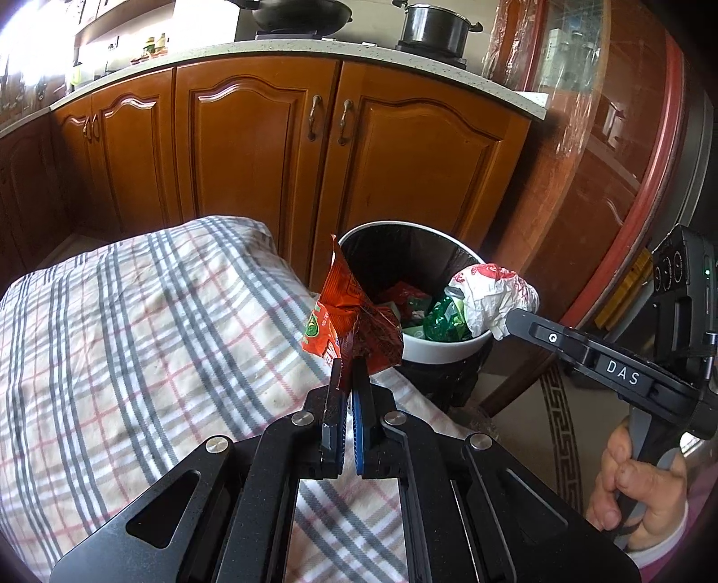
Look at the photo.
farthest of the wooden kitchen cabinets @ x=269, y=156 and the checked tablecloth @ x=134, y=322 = wooden kitchen cabinets
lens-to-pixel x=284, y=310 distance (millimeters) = 228
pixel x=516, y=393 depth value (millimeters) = 451
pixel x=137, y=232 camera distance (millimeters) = 822
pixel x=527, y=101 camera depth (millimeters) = 376
